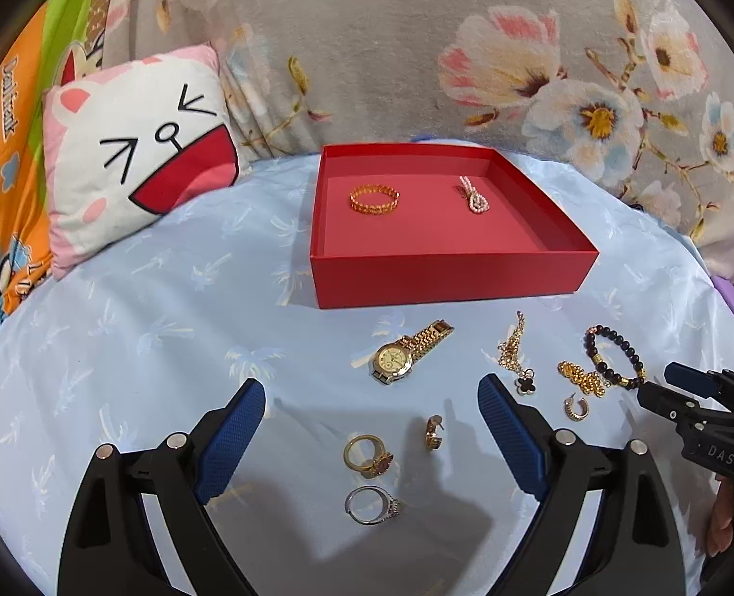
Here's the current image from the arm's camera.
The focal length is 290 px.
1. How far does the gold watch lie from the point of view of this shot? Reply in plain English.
It's roughly 0.171 m from the lens.
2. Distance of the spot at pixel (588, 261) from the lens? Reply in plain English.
Approximately 0.200 m.
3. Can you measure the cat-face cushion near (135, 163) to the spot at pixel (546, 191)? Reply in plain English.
About 0.573 m.
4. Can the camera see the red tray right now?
Yes.
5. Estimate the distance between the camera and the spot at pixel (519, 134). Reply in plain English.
The camera is 0.359 m from the spot at pixel (519, 134).
